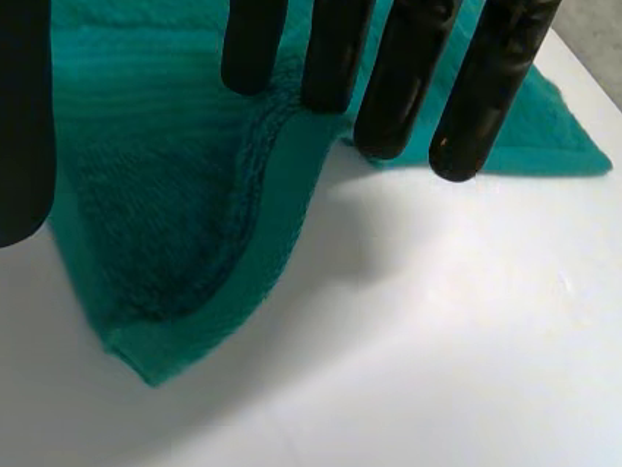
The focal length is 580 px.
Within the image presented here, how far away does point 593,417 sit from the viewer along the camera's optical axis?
0.217 m

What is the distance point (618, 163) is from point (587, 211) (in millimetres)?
137

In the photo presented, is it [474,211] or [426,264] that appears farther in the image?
[474,211]

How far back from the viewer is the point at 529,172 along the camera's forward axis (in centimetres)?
30.4

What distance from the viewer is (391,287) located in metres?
0.184

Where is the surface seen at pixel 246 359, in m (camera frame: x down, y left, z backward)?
(0.029, 0.015, -0.134)

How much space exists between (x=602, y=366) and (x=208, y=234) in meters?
0.181

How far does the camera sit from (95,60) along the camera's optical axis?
150mm

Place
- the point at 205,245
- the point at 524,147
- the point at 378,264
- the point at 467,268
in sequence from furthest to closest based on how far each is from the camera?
the point at 524,147
the point at 467,268
the point at 378,264
the point at 205,245

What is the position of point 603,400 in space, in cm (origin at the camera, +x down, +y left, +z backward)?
(6.2, -10.9, -22.8)

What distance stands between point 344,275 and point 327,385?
3.7 cm

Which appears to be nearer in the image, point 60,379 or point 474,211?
point 60,379

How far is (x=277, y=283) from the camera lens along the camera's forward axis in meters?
0.153

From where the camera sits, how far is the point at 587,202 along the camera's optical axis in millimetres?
341

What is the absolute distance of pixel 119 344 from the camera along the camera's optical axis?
11.4cm

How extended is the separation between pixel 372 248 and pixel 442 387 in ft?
0.153

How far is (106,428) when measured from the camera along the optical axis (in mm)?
106

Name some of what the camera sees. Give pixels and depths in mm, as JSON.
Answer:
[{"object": "towel", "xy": [164, 233], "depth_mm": 134}]
